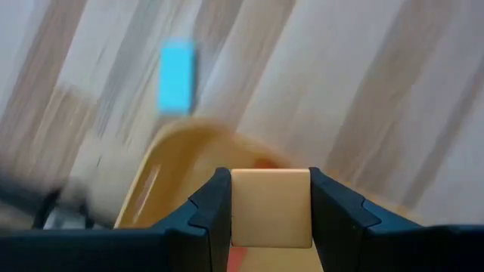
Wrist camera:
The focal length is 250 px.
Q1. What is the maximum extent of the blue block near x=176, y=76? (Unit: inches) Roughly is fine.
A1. ~3in

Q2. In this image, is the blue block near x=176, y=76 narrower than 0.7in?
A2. no

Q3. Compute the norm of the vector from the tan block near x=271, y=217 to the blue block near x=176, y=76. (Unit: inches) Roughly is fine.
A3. ~7in

